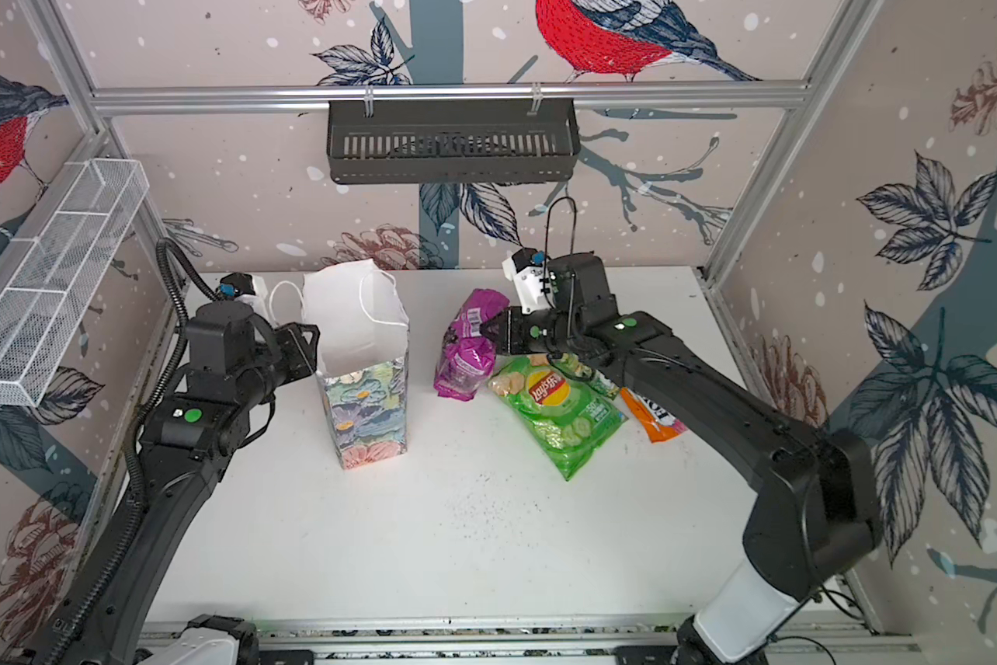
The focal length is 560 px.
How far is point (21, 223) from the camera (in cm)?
80.6
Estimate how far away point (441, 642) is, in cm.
80.5
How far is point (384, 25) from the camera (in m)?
0.893
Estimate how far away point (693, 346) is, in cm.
111.5
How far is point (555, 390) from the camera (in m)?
0.969
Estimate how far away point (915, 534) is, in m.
0.767
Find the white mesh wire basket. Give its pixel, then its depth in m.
(11, 356), 0.715 m
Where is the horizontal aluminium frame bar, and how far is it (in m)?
(103, 92), 0.946 m
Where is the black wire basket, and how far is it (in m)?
(401, 141), 1.080 m
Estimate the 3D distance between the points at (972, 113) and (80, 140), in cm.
125.0
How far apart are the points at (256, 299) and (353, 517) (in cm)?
41.2
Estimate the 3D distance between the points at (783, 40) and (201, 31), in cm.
92.2
